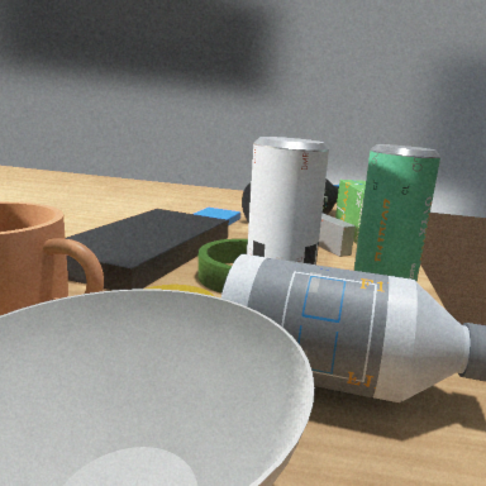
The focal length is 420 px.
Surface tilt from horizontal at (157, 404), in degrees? 49
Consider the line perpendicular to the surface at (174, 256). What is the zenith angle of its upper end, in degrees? 89
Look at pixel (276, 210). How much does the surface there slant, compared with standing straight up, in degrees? 0
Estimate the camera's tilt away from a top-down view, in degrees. 72
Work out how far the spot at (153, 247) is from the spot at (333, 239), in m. 0.203
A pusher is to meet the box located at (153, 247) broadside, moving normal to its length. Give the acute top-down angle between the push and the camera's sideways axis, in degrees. 22
